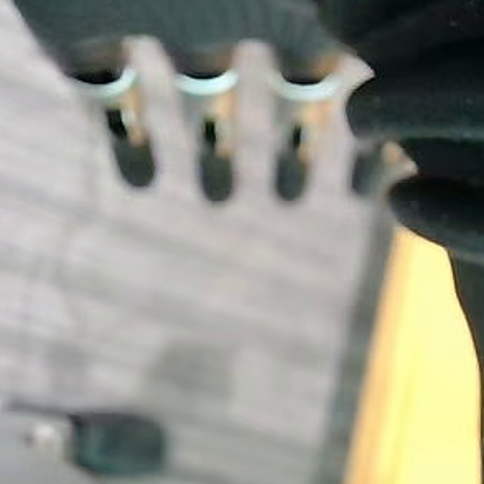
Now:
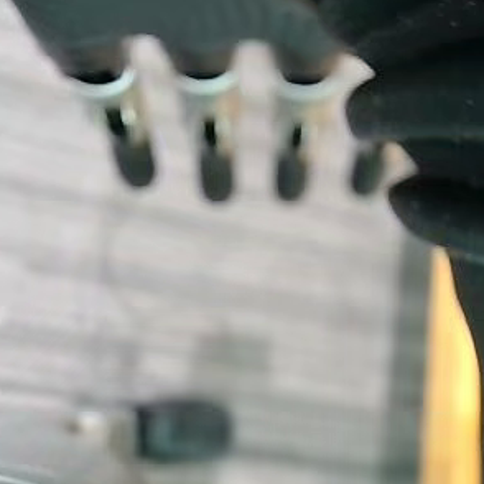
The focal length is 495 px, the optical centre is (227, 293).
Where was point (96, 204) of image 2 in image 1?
[60, 207]
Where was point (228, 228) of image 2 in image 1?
[191, 249]
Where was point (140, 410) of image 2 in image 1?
[76, 419]
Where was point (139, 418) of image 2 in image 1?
[75, 428]
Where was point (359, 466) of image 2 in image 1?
out of view
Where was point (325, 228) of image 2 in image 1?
[286, 261]
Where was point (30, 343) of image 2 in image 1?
out of view
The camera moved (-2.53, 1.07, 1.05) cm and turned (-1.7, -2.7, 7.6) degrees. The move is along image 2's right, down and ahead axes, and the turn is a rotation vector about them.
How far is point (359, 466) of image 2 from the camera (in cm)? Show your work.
In image 1: out of view, so can't triangulate
Estimated depth ≈ 56.5 cm
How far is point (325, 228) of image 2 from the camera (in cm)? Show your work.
In image 1: (286, 261)
Lens distortion: small
With the camera's turn undone = (286, 261) rotated by (1.7, 2.7, -7.6) degrees = (304, 237)
Parallax in x = 304 − 325 = -21 px
Pixels from centre = 304 − 227 = 77 px
Depth = (focal length × move right − pixels from centre × move ahead) ÷ parallax = (495 × (-2.53) − 77 × 1.05) ÷ (-21) = (-1252.35 − 80.85) ÷ (-21) = -1333.2 ÷ (-21) = 63.5 cm
